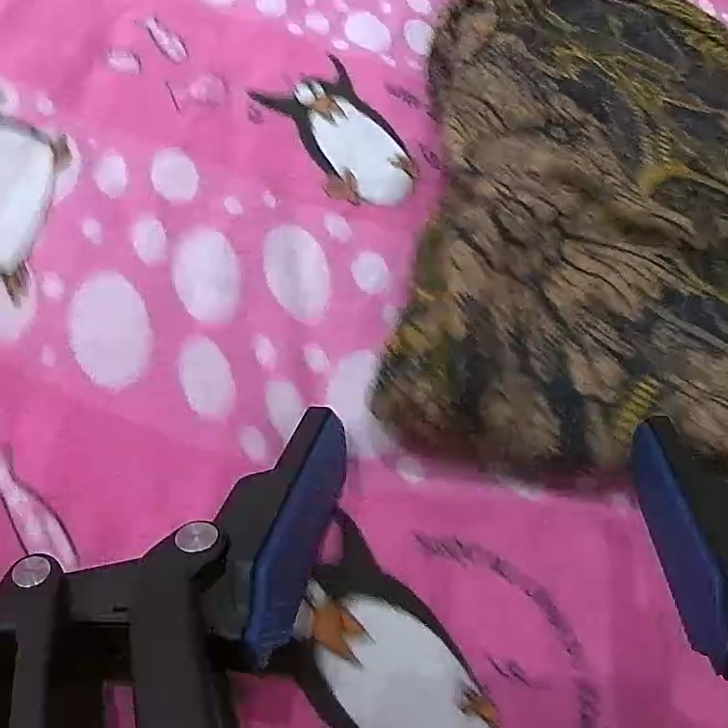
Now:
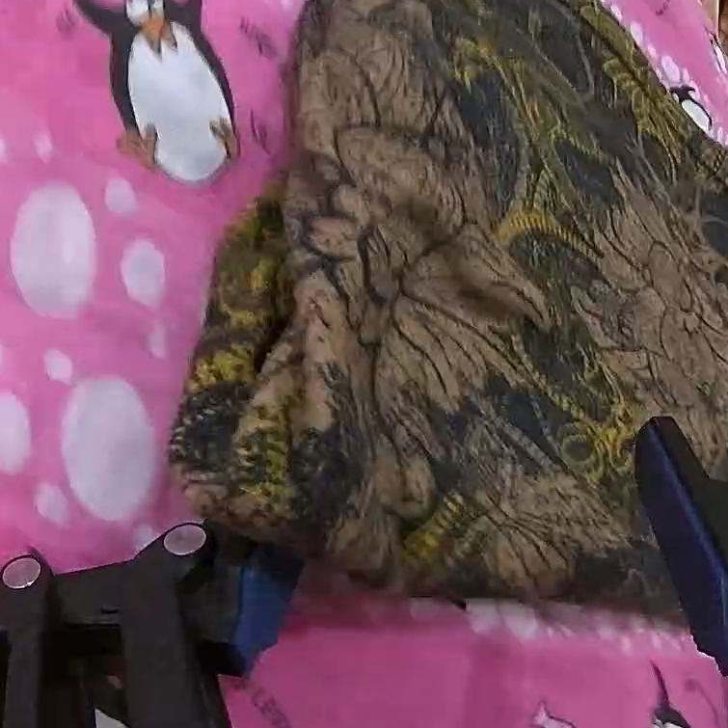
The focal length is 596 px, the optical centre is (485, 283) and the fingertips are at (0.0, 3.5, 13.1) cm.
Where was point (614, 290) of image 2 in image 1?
out of view
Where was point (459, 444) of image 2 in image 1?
[646, 343]
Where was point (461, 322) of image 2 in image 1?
[629, 252]
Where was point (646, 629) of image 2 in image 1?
out of view
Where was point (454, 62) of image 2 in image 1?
[558, 66]
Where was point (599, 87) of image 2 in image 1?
[691, 60]
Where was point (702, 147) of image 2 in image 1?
out of view
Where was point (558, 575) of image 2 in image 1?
out of view
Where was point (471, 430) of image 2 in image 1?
[657, 331]
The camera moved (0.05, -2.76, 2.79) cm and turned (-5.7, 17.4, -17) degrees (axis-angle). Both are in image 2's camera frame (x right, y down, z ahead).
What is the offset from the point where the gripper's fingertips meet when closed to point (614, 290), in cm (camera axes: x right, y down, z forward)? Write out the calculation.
In image 1: out of view, so can't triangulate
Estimated depth ≈ 21.0 cm
Right of the camera = (x - centre x) · depth / focal length = (614 - 485) · 21.0 / 596 = 4.5 cm
Down from the camera = (y - centre y) · depth / focal length = (290 - 283) · 21.0 / 596 = 0.2 cm
Offset = (right, down, depth) - fingertips = (4.5, 0.2, 21.0) - (0.0, 3.5, 13.1) = (4.5, -3.3, 7.9) cm
Between the fingers? no
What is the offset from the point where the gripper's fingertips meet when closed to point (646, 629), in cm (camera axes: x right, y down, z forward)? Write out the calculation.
In image 1: out of view, so can't triangulate
Estimated depth ≈ 17.2 cm
Right of the camera ≈ 5.4 cm
Down from the camera ≈ 11.7 cm
Offset = (right, down, depth) - fingertips = (5.4, 11.7, 17.2) - (0.0, 3.5, 13.1) = (5.4, 8.2, 4.1) cm
Between the fingers? no
